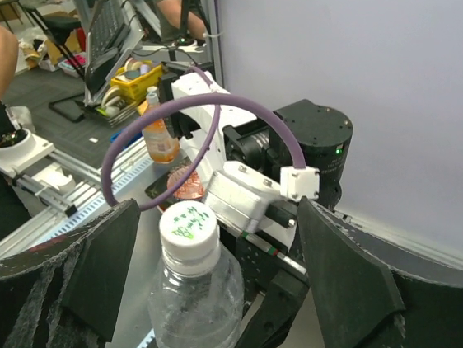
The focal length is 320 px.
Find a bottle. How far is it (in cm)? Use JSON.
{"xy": [196, 301], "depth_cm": 17.9}
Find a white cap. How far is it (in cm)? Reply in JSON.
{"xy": [189, 227], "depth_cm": 16.0}
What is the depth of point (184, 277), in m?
0.172
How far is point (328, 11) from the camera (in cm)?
57.2
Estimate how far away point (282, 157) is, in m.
0.291
